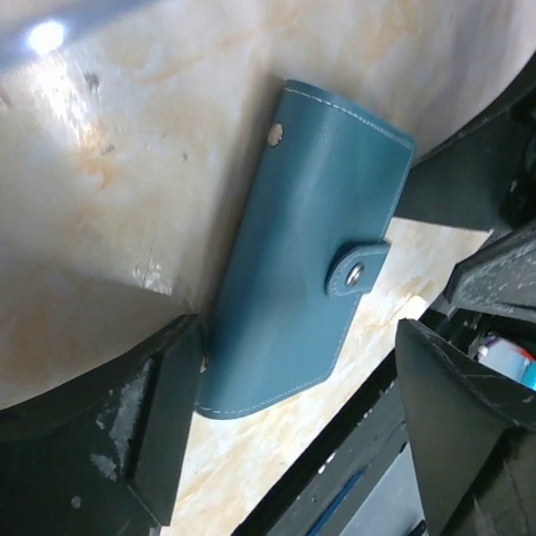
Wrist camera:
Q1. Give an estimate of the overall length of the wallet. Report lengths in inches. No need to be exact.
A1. 4 inches

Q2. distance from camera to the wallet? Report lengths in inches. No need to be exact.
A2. 6 inches

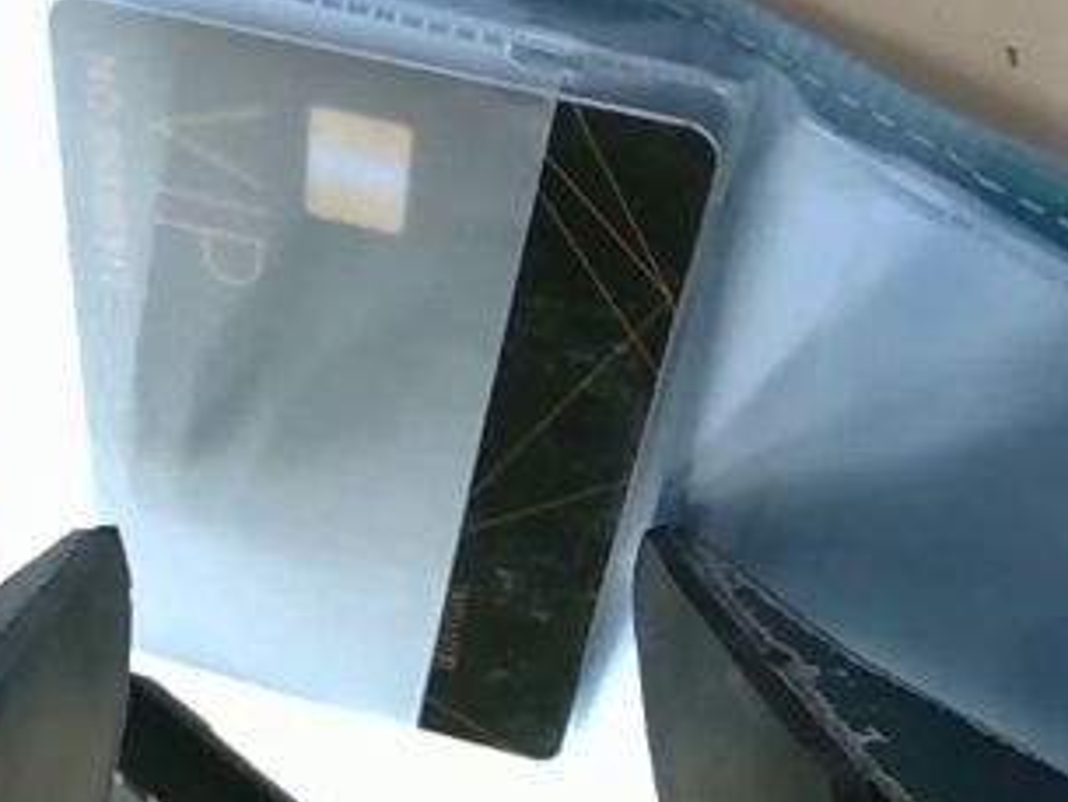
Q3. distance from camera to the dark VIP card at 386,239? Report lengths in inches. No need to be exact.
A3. 5 inches

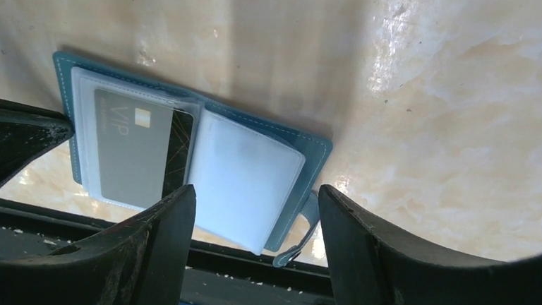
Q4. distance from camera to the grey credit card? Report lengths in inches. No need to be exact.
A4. 7 inches

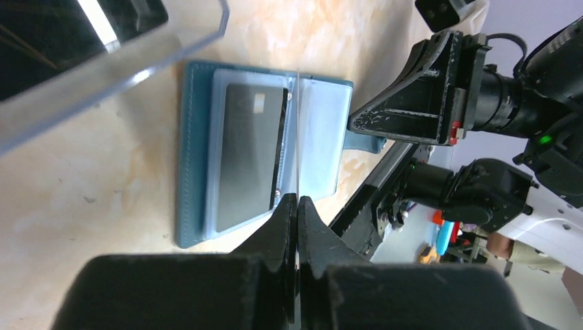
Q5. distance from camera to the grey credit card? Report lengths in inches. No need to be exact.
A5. 7 inches

